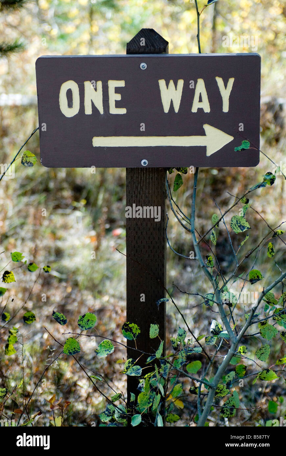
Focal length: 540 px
What's the distance to the letter o from the camera position, in cm?
=> Estimated at 117.6 centimetres.
Has the wooden post at 145,237 got more than 200 centimetres of space between it and the camera?
=> No.
What's the z-distance of the white arrow from the camera, in cm?
=> Maybe 118.3 centimetres.
Estimate how far the wooden post at 145,237 lies from the white arrow at 176,141 in the physical scene. Answer in cm.
=> approx 23.1 centimetres
